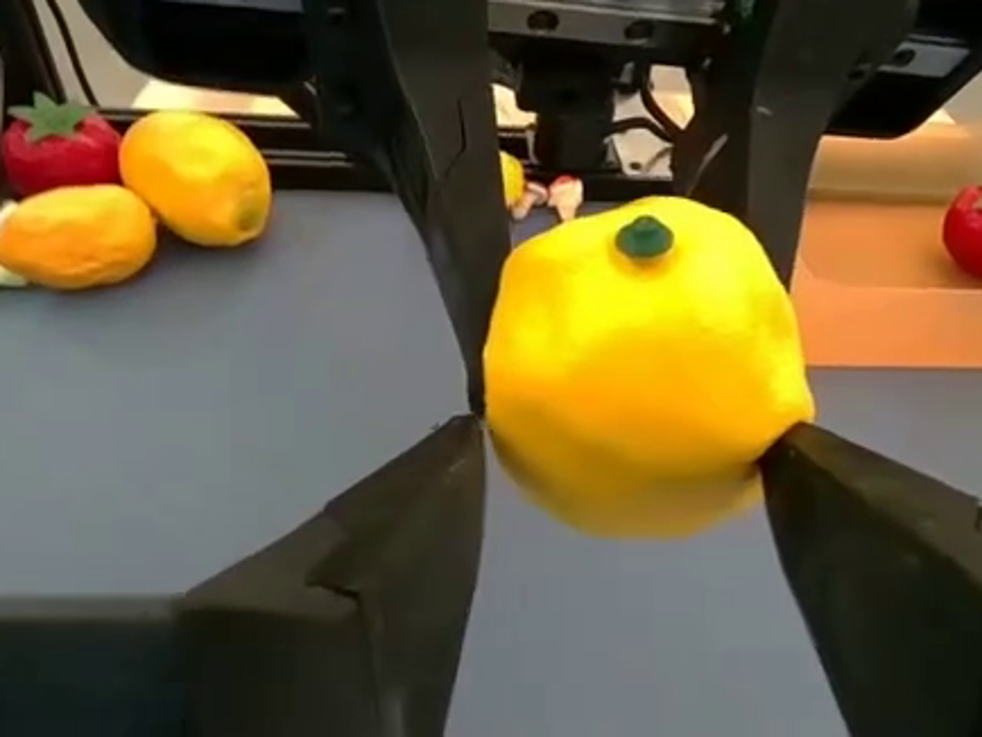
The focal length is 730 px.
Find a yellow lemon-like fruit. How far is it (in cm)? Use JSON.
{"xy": [78, 236], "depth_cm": 39.0}
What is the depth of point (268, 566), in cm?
6.3
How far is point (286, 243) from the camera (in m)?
0.474
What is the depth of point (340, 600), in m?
0.057
